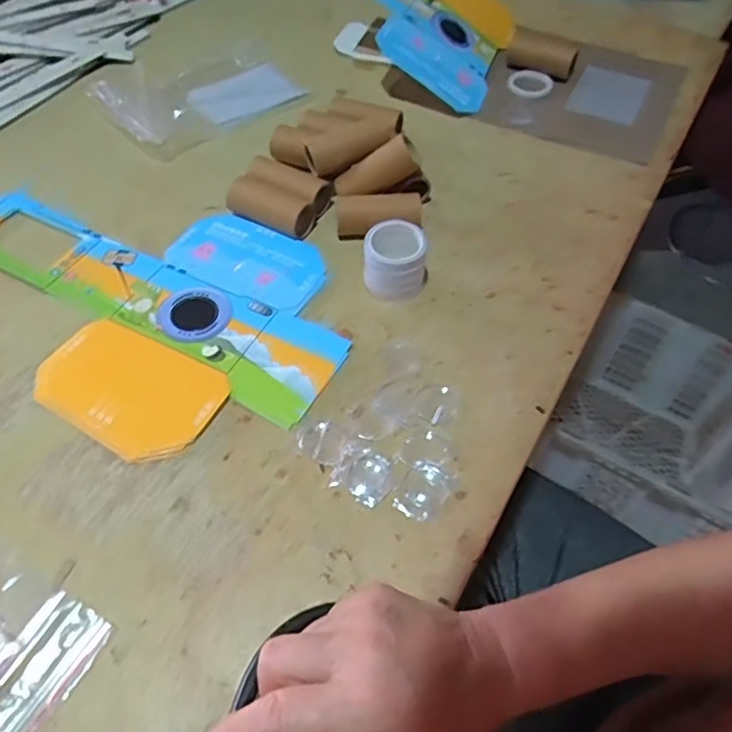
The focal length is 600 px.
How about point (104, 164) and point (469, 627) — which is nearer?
point (469, 627)

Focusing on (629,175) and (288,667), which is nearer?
(288,667)

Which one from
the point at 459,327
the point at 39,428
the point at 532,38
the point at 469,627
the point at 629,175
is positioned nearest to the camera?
the point at 469,627

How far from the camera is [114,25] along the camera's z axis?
707 millimetres

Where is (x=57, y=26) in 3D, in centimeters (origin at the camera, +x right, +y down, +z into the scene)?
(-34.6, -38.1, 67.2)

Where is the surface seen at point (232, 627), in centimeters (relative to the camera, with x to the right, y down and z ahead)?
(-7.6, 14.8, 34.0)

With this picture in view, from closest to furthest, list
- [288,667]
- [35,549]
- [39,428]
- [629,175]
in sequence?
[288,667] → [35,549] → [39,428] → [629,175]

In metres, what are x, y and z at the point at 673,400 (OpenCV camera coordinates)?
(0.545, 0.062, 1.063)

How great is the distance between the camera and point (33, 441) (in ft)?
1.317

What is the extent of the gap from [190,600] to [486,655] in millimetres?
170

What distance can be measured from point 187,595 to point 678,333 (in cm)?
96.6

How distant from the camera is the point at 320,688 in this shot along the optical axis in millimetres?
267

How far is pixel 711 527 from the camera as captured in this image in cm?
65.3

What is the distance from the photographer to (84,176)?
57.7 centimetres

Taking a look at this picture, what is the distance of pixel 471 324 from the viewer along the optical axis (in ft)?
1.540

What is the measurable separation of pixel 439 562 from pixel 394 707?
107 mm

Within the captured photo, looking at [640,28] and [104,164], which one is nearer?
[104,164]

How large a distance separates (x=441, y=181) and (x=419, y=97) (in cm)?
13.3

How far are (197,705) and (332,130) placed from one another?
480 mm

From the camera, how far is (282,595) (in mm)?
349

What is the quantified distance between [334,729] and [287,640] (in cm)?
4.7

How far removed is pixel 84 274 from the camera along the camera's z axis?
48.9 cm

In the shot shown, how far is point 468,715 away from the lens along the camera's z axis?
0.925ft
